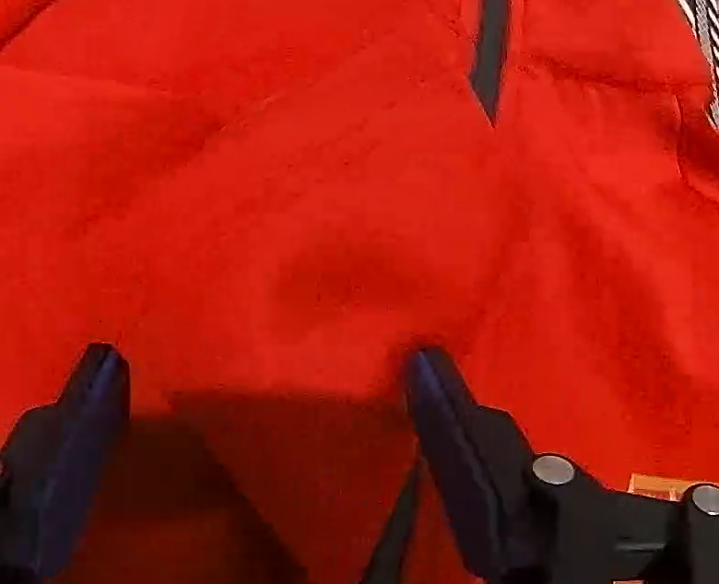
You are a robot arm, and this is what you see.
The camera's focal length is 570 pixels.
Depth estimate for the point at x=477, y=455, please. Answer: 8.8 cm.
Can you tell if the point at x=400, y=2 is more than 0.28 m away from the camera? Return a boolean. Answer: False
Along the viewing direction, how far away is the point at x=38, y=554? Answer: 6.0 cm.
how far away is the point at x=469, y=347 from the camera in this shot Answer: 13.9 cm.
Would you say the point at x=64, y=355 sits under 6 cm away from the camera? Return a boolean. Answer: False
